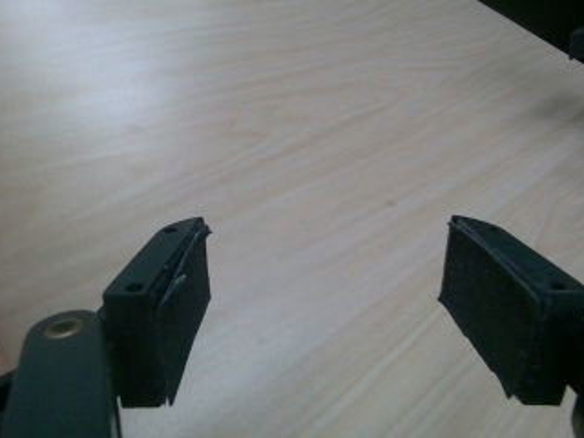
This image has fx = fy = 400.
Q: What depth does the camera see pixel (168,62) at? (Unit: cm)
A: 29.5 cm
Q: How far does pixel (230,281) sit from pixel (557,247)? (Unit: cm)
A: 21.5 cm
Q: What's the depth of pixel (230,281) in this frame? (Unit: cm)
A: 19.4 cm
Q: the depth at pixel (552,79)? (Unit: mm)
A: 426 mm
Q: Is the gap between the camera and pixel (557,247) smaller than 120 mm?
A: nope
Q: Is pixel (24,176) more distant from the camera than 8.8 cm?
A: yep
